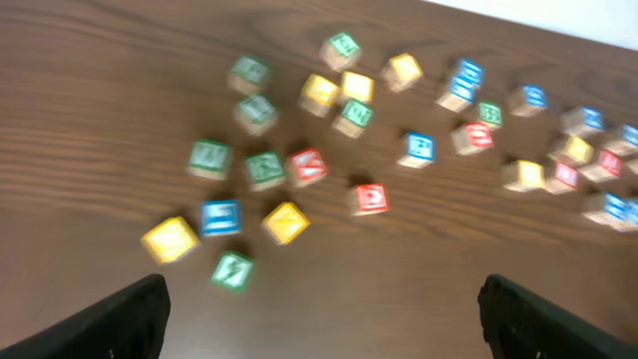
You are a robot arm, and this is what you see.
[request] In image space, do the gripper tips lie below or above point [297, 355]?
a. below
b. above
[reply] b. above
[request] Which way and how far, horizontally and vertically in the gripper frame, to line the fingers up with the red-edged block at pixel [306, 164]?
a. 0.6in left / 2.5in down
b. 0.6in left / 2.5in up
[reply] a. 0.6in left / 2.5in down
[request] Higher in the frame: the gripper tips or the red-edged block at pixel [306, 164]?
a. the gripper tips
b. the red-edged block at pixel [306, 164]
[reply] b. the red-edged block at pixel [306, 164]
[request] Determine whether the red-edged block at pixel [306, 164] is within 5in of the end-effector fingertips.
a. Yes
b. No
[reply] b. No
